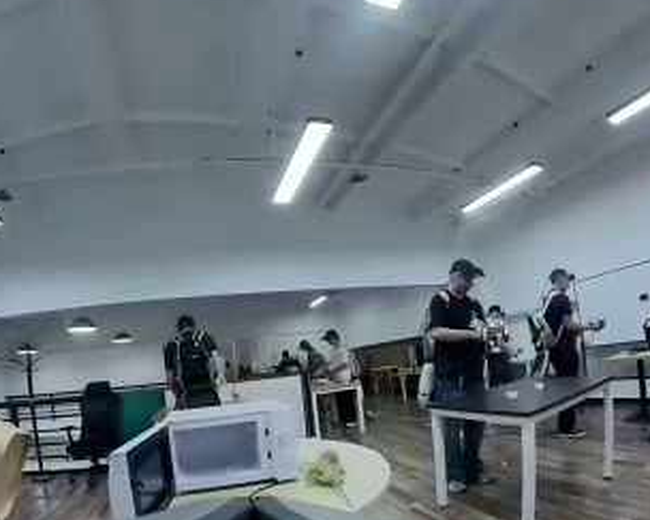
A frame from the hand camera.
Input: Tell me how far into the scene the microwave at 219,448 sits, measured from the camera. Give it in meters.
Output: about 0.98 meters
Input: Please compute the straight-line distance between the microwave at 219,448 and point 287,255. Give it in meters.
Output: about 3.80 meters
Input: Depth reading at point 394,182? Give it in meters.
Output: about 5.02 meters
Input: Which sits in front relative to the camera, point 217,227 or point 351,369?
Output: point 217,227
Input: Checking: how far is point 396,473 from my camera right now? Give it in meters.
Output: about 2.69 meters
Input: How far into the scene is point 377,110, counting from the camera? Give it in meters.
Output: about 3.69 meters
